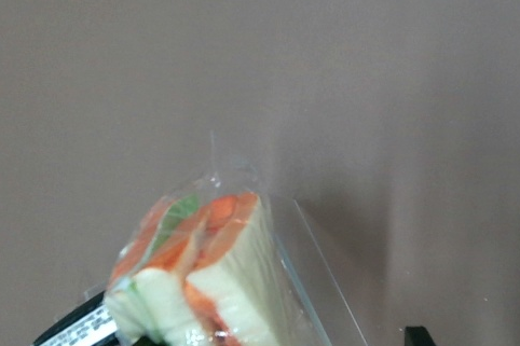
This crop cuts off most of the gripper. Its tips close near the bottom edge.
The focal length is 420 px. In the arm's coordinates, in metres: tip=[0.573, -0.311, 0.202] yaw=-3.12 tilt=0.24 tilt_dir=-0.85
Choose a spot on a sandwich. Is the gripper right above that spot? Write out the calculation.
Sandwich: pixel (218, 330)
Going straight down, the gripper lands at: (288, 331)
Gap right in the image ≈ -0.016 m
Gap up in the image ≈ 0.008 m
Image right, in the arm's axes = (cos(yaw), sin(yaw)) = (cos(-3.12), sin(-3.12)) = (-1.000, -0.022)
Image up, in the arm's axes = (-sin(yaw), cos(yaw)) = (0.022, -1.000)
Move = gap right × image right + gap up × image up = -0.016 × (-1.000, -0.022) + 0.008 × (0.022, -1.000) = (0.016, -0.008) m
New position = tip + move = (0.573, -0.311) + (0.016, -0.008) = (0.589, -0.319) m
Length of the move = √(0.016² + (-0.008)²) = 0.018 m
Lined up (within 0.02 m)? 0.018 < 0.02, so yes
